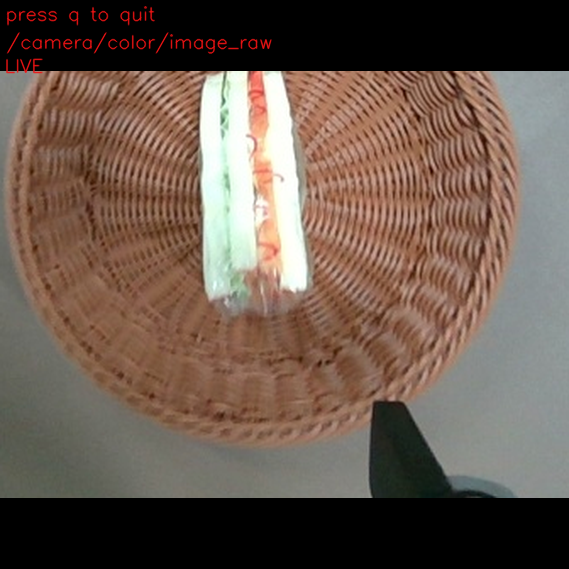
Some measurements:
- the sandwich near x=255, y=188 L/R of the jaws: Right
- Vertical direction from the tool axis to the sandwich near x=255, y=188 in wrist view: Up
